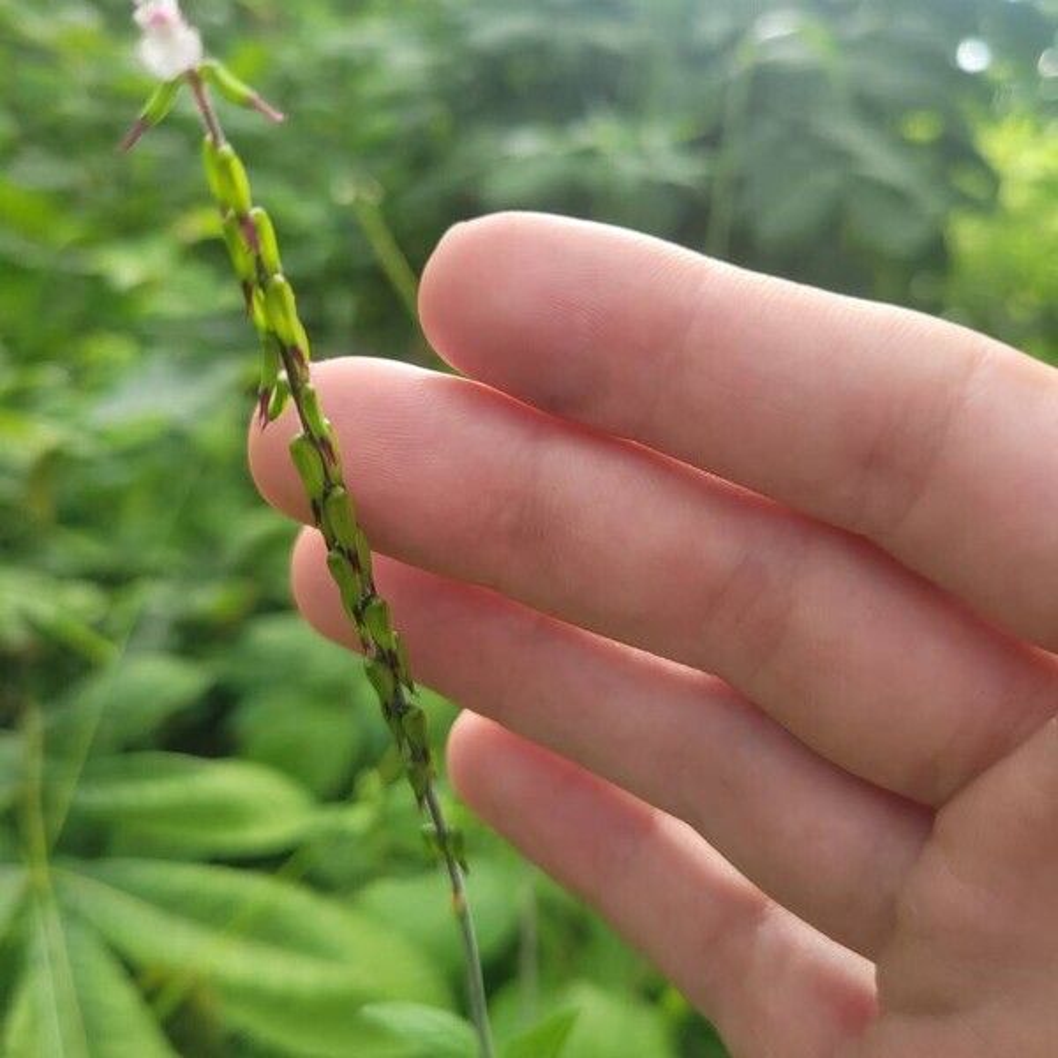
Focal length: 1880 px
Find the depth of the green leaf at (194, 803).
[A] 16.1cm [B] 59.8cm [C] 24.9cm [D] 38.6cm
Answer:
D
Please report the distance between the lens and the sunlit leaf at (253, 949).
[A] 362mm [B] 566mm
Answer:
A
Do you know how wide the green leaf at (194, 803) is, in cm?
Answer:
2.0cm
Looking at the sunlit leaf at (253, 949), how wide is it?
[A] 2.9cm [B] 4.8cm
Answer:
A
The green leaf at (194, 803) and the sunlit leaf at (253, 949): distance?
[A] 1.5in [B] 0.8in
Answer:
A
